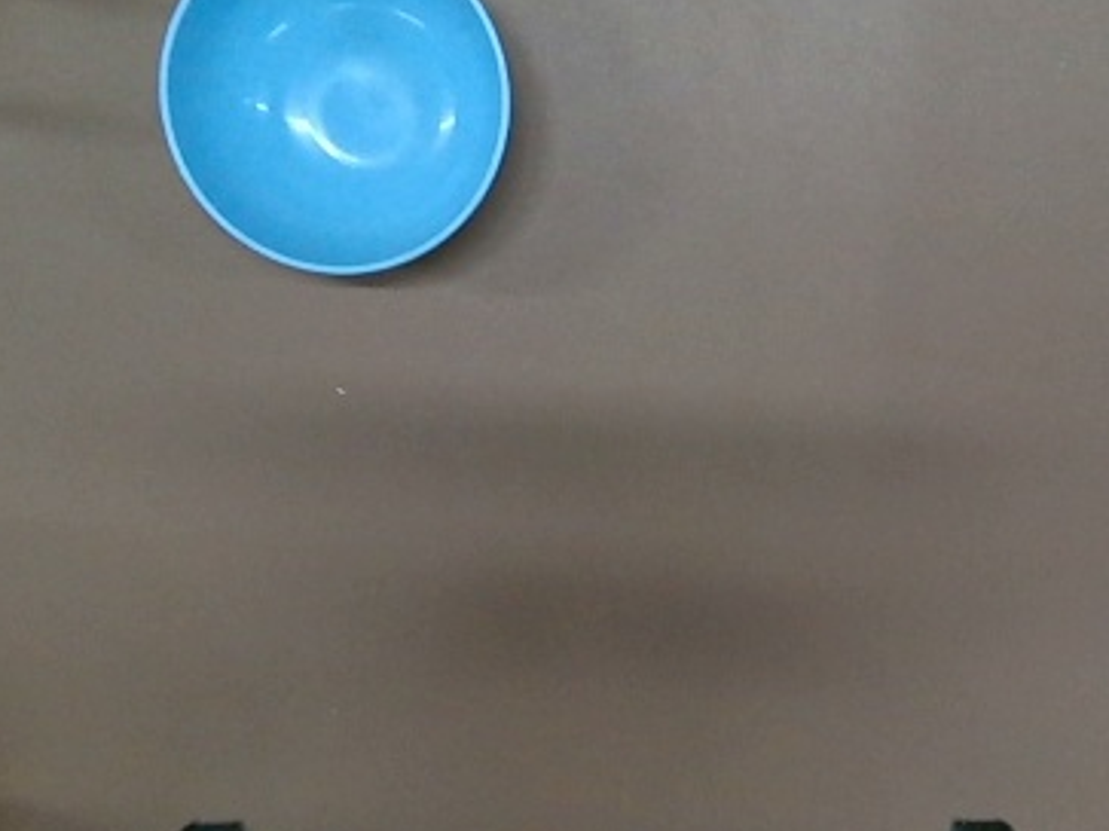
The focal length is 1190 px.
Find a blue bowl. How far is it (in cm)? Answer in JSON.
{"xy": [334, 65], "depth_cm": 49.0}
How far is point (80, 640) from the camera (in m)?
0.55
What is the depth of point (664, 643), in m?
0.55
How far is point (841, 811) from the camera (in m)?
0.57
